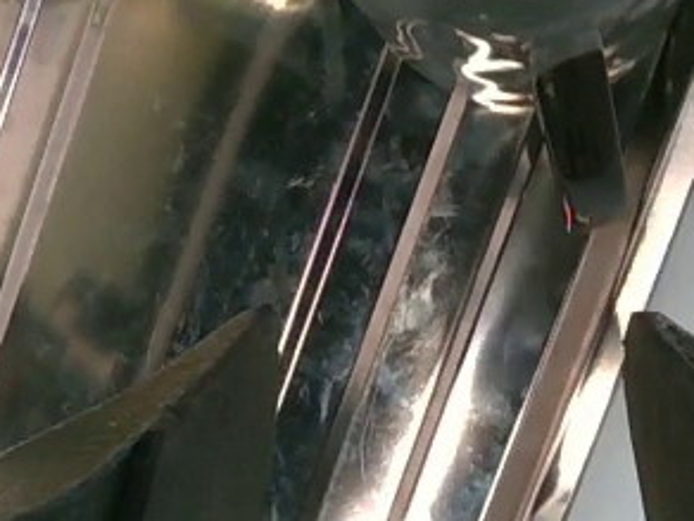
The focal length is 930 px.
1. Let me check the distance from point (236, 34) to point (236, 434). [meters] Answer in JSON.
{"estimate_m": 0.162}
2. Is point (20, 496) located more distant from the camera compared to point (412, 329)? Answer in JSON.
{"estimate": false}
3. From the camera's point of view, is point (516, 174) more than 0.1 m away? Answer in JSON.
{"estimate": true}
4. Point (236, 434) and point (236, 34): which one is nearer to the camera? Answer in JSON.
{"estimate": "point (236, 434)"}
5. From the camera's point of view, is point (438, 498) more than 0.49 m away? Answer in JSON.
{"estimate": false}
6. Next, the distance between point (438, 498) and point (412, 329). [meters] Answer in JSON.
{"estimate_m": 0.046}
7. Tell me how far into the scene point (407, 457) sits, measured from the camera. [meters] Answer in JSON.
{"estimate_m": 0.254}
